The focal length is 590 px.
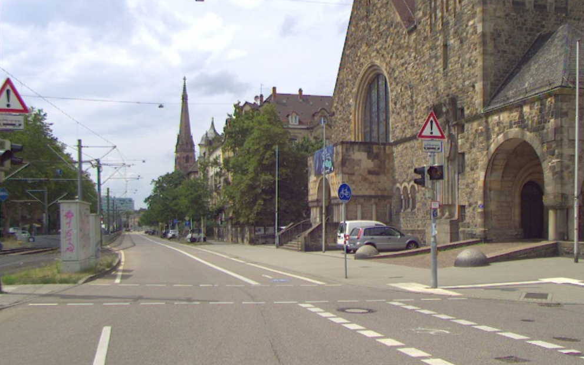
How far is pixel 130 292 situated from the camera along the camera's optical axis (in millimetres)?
12882

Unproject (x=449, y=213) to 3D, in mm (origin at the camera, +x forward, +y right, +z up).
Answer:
(31446, 8528, -1619)

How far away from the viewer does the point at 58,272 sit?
54.1 feet

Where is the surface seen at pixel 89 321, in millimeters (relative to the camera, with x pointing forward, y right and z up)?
(9054, -3136, -2092)

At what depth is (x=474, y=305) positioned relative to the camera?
37.5ft

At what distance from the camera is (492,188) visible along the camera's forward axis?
28907 millimetres

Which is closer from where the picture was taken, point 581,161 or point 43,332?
point 43,332

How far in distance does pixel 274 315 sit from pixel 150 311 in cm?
221

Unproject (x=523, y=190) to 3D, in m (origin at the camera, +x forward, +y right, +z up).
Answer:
(29.86, 11.88, -0.39)

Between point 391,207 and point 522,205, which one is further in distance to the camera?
point 391,207

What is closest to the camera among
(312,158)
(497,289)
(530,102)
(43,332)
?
(43,332)

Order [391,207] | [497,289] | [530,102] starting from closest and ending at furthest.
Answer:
1. [497,289]
2. [530,102]
3. [391,207]

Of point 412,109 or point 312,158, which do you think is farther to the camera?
point 312,158

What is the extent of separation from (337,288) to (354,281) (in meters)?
2.00

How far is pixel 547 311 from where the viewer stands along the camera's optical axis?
10.8 meters

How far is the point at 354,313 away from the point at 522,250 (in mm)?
14816

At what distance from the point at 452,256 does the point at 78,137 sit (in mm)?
28419

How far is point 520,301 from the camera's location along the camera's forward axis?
12278 millimetres

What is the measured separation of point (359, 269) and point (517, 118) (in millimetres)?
11418

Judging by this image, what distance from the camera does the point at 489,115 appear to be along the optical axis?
28.6m

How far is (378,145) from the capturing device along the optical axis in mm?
38738

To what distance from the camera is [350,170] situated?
38.0m

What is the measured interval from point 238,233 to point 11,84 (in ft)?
149
